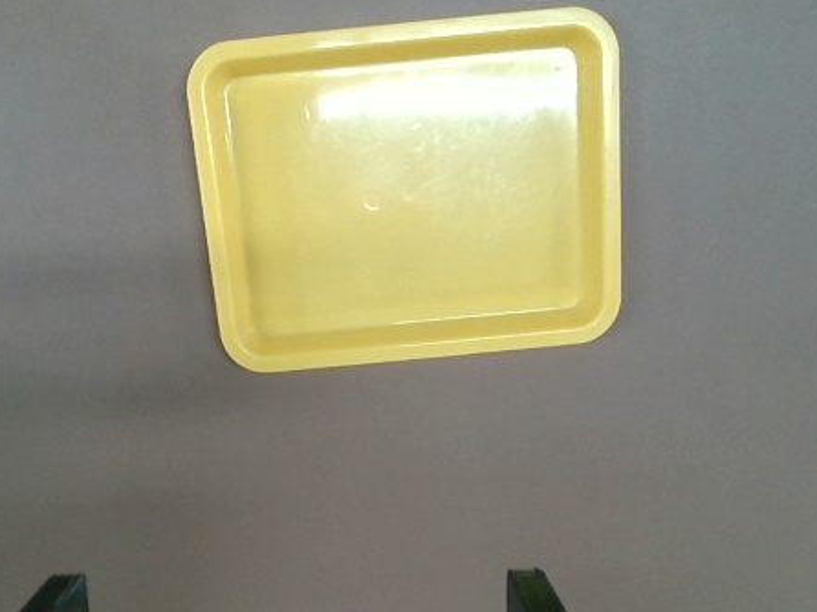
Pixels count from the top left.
**Test: the yellow tray at column 222, row 303 width greater than 50 centimetres? Write 1 for yes and 0 for no.**
0

**What's the camera depth reading for the yellow tray at column 222, row 303? Round it. Spell it out.**
Fifty-nine centimetres.

